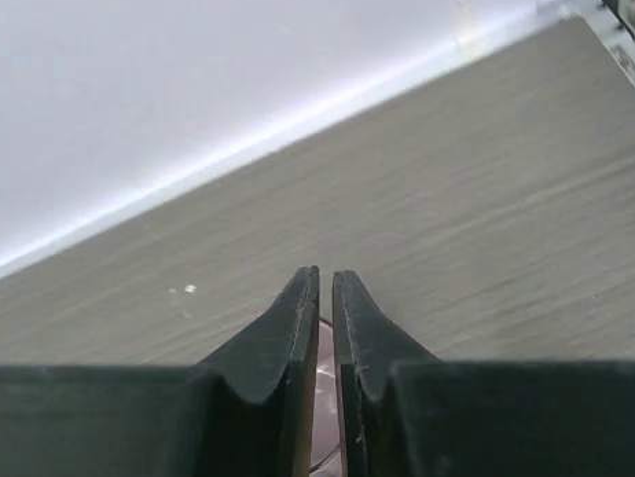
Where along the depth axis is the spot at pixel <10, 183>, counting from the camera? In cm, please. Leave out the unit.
51.0
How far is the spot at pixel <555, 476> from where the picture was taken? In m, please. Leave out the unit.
0.029
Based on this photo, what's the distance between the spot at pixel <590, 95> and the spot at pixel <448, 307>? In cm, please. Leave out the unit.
19.5
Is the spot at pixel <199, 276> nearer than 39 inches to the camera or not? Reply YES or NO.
YES
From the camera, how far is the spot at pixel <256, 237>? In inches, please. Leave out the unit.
18.6
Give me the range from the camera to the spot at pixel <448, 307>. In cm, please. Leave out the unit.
37.5
